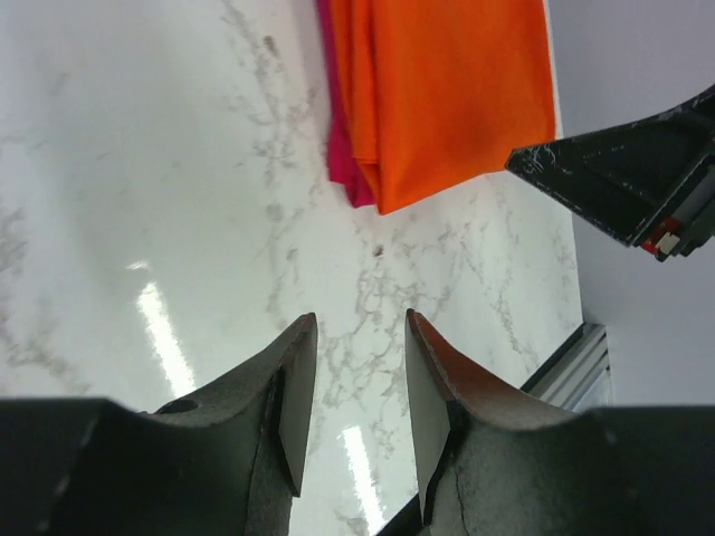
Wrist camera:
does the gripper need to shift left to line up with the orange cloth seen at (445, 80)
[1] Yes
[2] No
2
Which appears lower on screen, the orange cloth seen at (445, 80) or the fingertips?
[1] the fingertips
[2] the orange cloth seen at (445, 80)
1
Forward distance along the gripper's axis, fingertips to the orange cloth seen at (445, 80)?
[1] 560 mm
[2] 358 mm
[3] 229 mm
3
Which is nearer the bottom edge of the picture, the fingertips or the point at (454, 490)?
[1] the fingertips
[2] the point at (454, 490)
2
